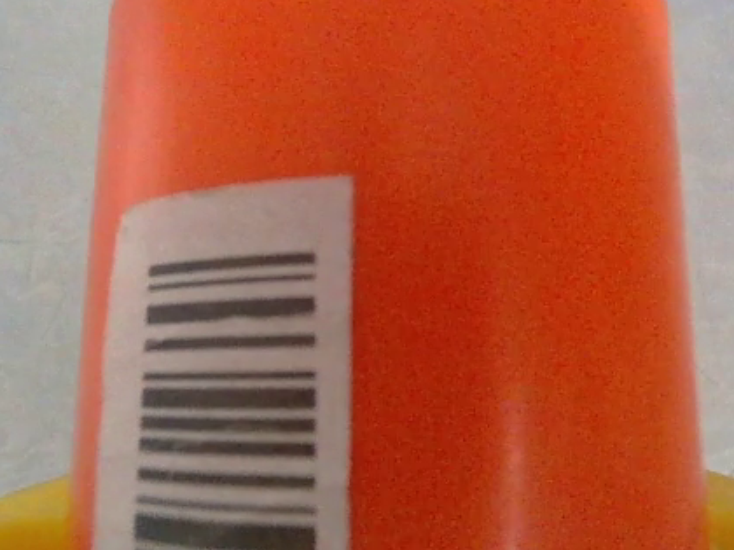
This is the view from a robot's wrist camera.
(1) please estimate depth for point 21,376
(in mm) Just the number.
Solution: 174
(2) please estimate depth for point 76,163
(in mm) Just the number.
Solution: 168
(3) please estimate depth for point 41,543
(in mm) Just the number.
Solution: 70
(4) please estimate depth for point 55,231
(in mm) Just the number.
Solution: 170
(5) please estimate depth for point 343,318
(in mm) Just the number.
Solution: 48
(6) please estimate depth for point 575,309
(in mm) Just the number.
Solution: 50
